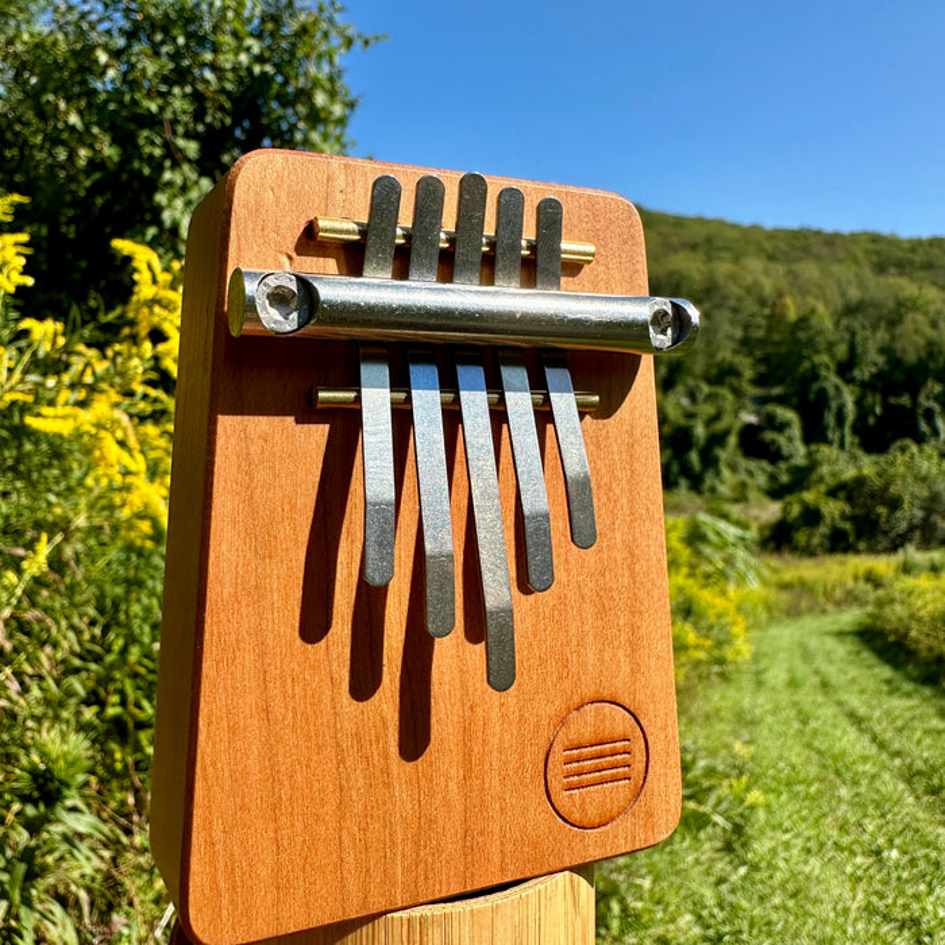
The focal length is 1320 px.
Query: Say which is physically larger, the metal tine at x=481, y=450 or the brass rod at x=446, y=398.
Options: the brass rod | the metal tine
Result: the metal tine
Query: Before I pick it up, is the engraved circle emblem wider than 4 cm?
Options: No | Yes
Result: No
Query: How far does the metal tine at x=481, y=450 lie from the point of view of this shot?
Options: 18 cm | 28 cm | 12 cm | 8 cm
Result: 28 cm
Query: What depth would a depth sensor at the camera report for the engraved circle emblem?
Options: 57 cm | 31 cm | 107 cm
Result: 31 cm
